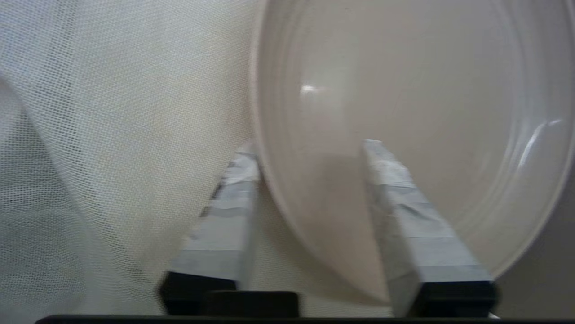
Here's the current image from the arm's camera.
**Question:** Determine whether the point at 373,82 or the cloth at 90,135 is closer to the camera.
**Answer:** cloth at 90,135

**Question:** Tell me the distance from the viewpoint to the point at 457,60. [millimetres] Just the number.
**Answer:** 164

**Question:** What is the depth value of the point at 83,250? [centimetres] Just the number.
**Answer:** 12.5

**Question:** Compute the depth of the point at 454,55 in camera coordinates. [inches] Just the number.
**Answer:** 6.4

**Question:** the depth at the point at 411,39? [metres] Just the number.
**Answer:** 0.153

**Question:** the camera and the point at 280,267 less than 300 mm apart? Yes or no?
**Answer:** yes

